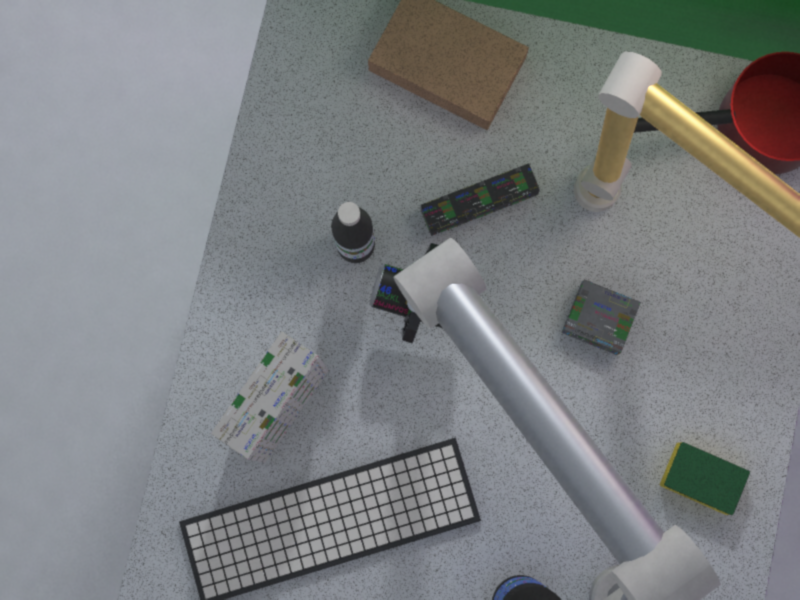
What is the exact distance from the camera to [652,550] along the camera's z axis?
132.1cm

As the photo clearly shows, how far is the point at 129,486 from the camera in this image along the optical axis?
8.982ft

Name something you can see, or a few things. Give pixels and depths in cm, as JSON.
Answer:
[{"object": "keyboard", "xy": [329, 521], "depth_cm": 190.1}, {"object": "box", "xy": [601, 317], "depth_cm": 191.9}]

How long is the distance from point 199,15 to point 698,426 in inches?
61.64

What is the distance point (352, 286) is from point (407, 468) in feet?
0.959

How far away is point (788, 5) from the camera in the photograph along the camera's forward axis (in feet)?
6.245

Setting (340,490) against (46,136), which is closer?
(340,490)

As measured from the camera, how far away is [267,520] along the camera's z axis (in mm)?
1899

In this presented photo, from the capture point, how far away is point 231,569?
1.889m

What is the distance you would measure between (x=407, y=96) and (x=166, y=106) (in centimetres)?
101.2

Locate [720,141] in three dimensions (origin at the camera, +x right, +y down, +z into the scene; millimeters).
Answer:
(382, -189, 1517)

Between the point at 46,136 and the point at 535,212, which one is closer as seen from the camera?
the point at 535,212

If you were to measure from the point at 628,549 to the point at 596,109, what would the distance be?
88.1 centimetres

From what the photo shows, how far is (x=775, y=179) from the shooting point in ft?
5.023

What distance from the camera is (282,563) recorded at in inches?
74.52

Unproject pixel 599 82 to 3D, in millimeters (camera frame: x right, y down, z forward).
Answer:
(316, -344, 2012)

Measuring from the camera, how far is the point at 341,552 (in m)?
1.892
